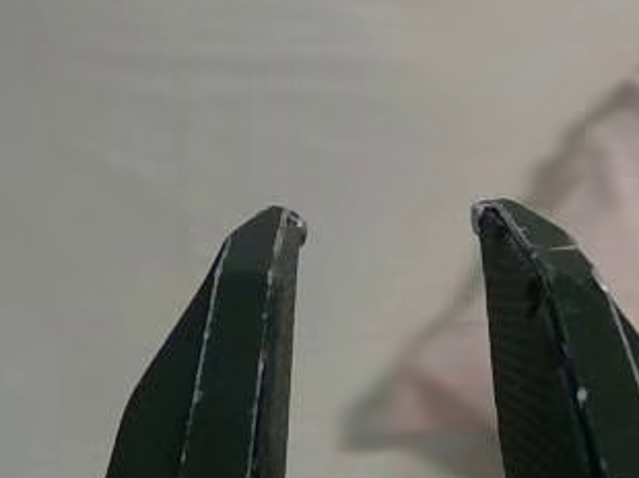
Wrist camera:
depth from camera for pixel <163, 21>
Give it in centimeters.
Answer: Approximately 79.6 cm.
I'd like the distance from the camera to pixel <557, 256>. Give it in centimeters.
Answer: Pixel <557, 256> sits about 9.0 cm away.
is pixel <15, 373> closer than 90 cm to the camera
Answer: yes
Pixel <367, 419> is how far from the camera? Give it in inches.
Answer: Looks like 19.3 in.
